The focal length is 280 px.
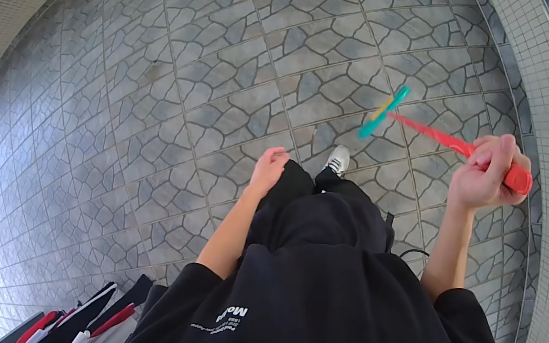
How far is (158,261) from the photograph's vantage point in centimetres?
173.5

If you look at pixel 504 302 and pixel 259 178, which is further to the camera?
pixel 504 302

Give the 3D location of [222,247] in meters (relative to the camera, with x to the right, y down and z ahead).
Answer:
(-0.092, 0.130, 0.463)

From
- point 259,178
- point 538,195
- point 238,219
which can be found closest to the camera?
point 238,219

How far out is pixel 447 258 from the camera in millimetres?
309

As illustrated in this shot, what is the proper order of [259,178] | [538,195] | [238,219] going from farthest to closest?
[538,195]
[259,178]
[238,219]

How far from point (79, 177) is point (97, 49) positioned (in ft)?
3.284

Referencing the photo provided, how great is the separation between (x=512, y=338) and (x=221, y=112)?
106.69 inches

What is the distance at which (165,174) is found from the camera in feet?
5.564

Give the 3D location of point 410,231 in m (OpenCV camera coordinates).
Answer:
(0.784, 0.330, 1.435)

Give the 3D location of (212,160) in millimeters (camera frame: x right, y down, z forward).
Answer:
(-370, -71, 1620)

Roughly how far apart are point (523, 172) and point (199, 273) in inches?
17.70

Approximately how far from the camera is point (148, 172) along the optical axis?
1717 millimetres

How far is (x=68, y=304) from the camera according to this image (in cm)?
202.4

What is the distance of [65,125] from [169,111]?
108.0 centimetres

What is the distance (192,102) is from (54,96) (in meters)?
1.511

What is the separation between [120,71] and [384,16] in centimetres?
174.3

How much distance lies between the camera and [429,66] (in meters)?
1.360

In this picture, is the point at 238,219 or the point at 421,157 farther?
the point at 421,157

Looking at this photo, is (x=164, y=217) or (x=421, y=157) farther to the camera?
(x=164, y=217)

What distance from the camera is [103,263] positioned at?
1.857 metres

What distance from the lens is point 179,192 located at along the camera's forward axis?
5.438ft

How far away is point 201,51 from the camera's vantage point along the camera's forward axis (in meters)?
1.549
